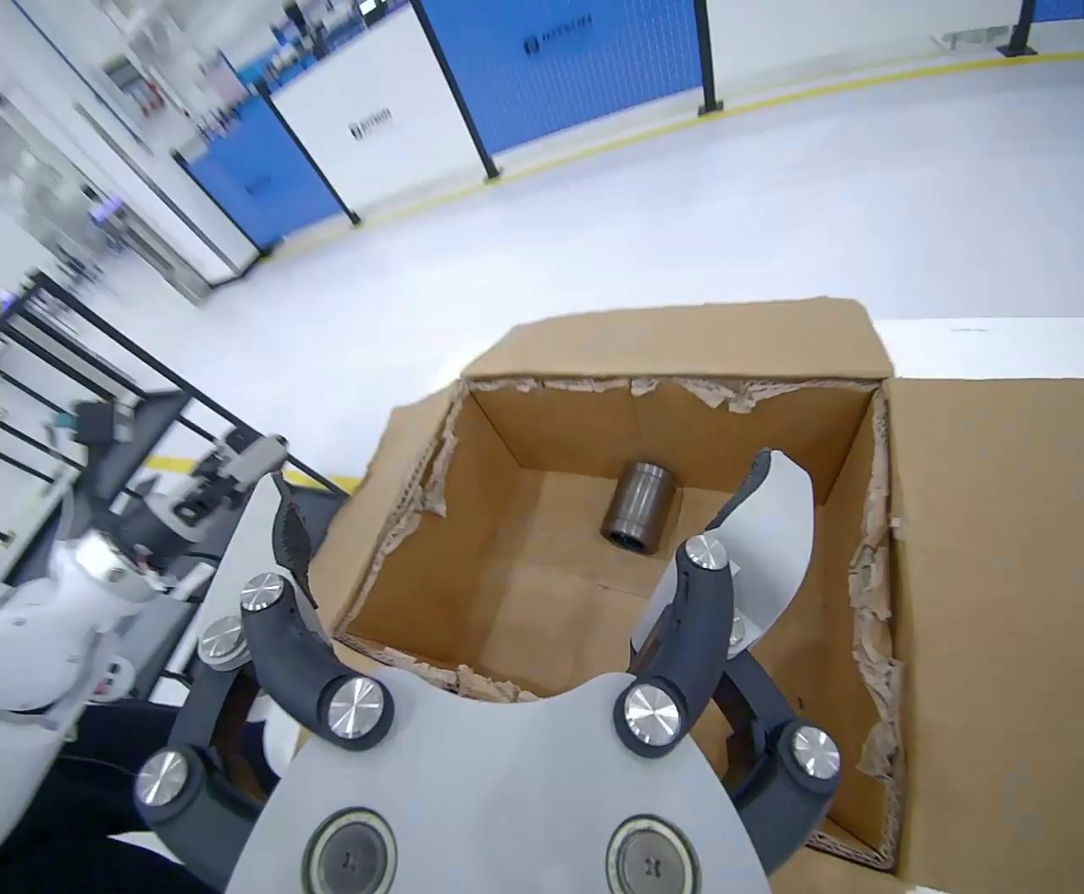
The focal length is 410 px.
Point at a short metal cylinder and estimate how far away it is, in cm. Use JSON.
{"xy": [637, 501], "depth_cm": 35.9}
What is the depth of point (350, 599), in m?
0.28
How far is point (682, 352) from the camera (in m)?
0.29
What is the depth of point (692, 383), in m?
0.28
